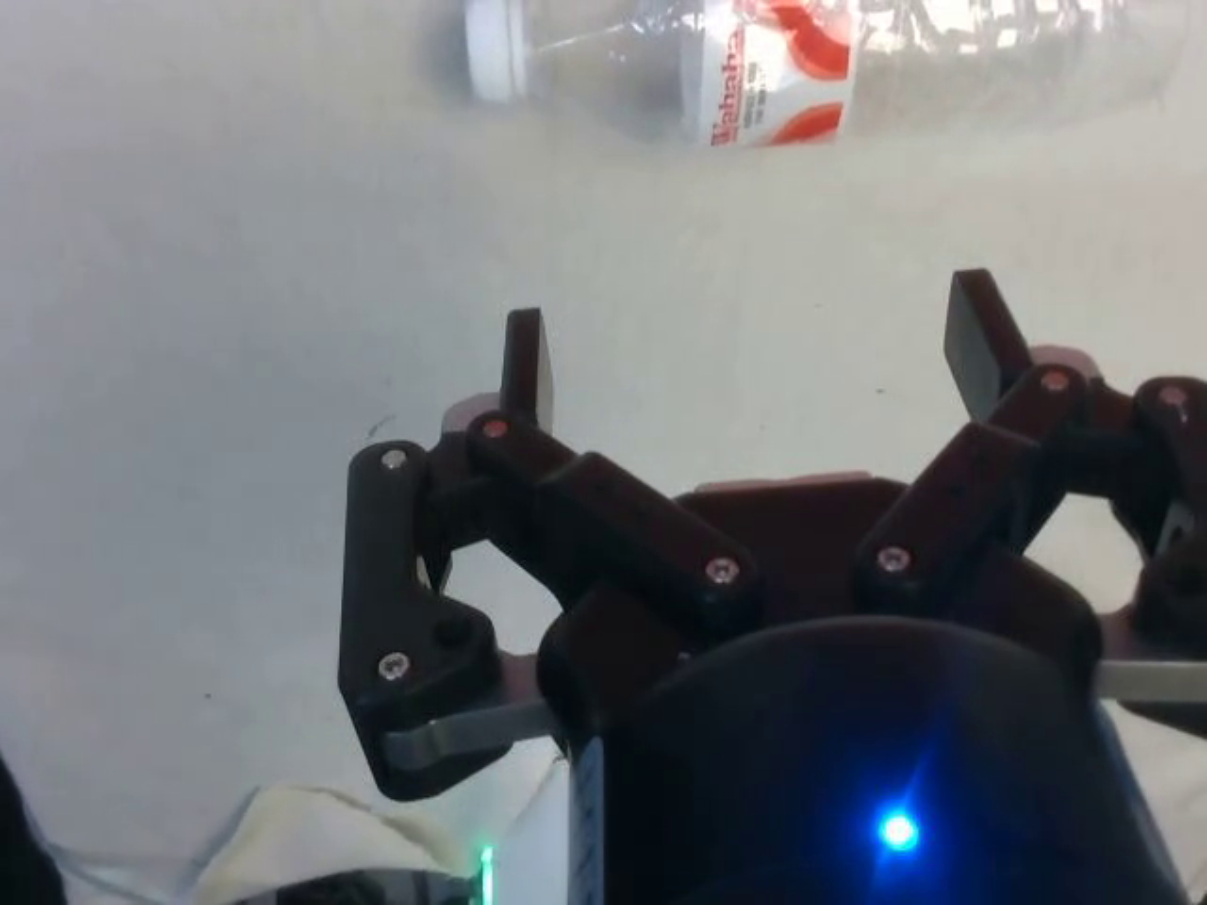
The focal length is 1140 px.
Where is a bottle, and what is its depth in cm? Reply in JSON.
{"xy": [719, 74], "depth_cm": 35.3}
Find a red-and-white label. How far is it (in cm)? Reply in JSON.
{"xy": [777, 76], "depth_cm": 35.4}
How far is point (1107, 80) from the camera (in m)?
0.36
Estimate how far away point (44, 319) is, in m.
0.46
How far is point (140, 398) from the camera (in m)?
0.49
